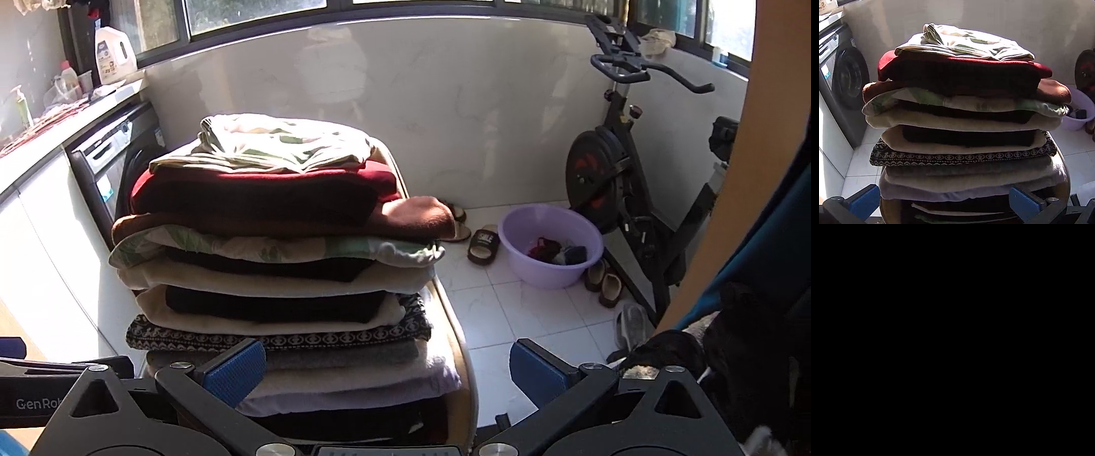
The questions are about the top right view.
the dark red garment at (963, 73) camera depth - 429 mm
the rounded chair seat at (1065, 176) z distance from camera - 481 mm
more distant of the black-and-white patterned cloth at (963, 158) / the washing machine at (839, 78) - the washing machine
